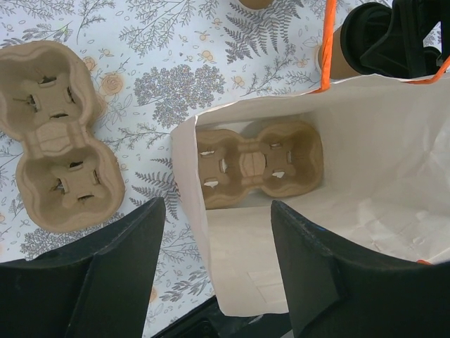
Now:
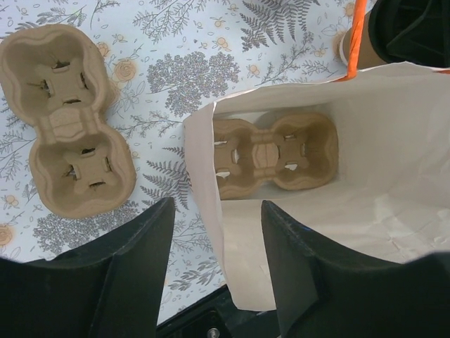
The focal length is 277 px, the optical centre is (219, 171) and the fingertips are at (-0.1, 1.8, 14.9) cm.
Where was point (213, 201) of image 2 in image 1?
[199, 211]
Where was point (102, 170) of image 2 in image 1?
[90, 183]
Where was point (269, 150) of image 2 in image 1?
[256, 158]
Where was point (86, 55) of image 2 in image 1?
[73, 70]
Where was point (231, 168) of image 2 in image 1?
[219, 177]
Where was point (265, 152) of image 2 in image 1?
[252, 161]
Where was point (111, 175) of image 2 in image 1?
[99, 188]
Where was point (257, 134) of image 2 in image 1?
[244, 144]
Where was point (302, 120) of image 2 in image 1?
[287, 129]
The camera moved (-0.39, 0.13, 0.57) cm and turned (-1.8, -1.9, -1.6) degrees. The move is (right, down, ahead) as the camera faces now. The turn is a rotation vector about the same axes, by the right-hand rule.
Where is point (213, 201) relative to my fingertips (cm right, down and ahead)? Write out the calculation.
In image 1: (199, 211)
Lens distortion: small
With the camera's turn undone = (199, 211) rotated by (1.8, 1.9, 1.6) degrees = (207, 202)
Shift in x = 207 − 213 = -6 px, too small to triangulate
Depth ≈ 16.4 cm
Right of the camera = (x − centre x) × depth ÷ focal length = (213 − 219) × 16.4 ÷ 277 = -0.4 cm
Down from the camera = (y − centre y) × depth ÷ focal length = (201 − 171) × 16.4 ÷ 277 = 1.8 cm
Offset = (right, down, depth) − fingertips = (-0.4, 1.8, 16.4) − (-0.1, 1.8, 14.9) = (-0.3, 0.0, 1.5) cm
Is that point where the fingertips would close? maybe
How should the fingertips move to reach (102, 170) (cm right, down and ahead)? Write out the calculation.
In image 1: (90, 183)
Lens distortion: small
With the camera's turn undone = (90, 183) rotated by (1.8, 1.9, 1.6) degrees = (101, 171)
Shift in x = 101 − 102 = -1 px, too small to triangulate
Depth ≈ 35.7 cm
Right of the camera = (x − centre x) × depth ÷ focal length = (102 − 219) × 35.7 ÷ 277 = -15.1 cm
Down from the camera = (y − centre y) × depth ÷ focal length = (170 − 171) × 35.7 ÷ 277 = -0.1 cm
Offset = (right, down, depth) − fingertips = (-15.1, -0.1, 35.7) − (-0.1, 1.8, 14.9) = (-15.0, -1.9, 20.8) cm
Is that point where the fingertips would close? no
